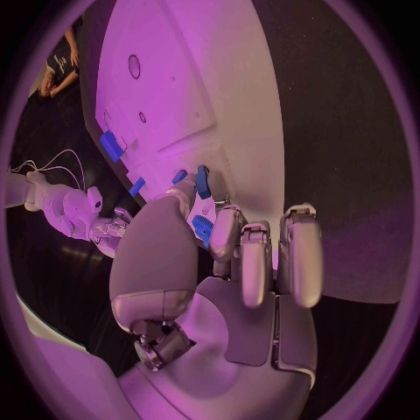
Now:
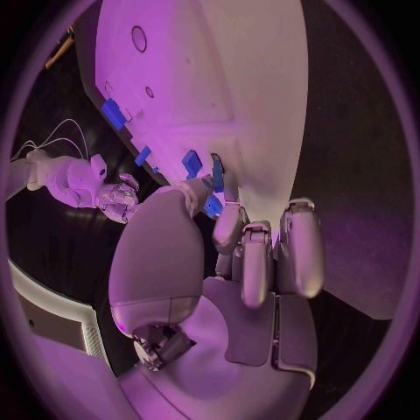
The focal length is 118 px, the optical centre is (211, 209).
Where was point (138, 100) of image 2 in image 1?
[133, 129]
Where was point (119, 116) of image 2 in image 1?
[116, 148]
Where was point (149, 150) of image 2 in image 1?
[143, 181]
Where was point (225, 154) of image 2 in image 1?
[212, 163]
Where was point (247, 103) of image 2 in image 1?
[226, 106]
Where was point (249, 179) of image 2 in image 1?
[240, 188]
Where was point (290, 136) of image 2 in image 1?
[270, 124]
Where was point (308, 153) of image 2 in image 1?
[290, 136]
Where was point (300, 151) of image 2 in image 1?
[282, 137]
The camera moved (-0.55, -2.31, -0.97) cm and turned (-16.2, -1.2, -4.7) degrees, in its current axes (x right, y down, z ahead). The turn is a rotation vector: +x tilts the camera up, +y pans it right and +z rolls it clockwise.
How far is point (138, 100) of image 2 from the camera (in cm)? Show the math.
Match in image 1: (133, 129)
Lens distortion: too large to triangulate
Depth: about 12.8 cm
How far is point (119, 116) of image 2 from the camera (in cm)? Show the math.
Match in image 1: (116, 148)
Lens distortion: too large to triangulate
Depth: about 17.4 cm
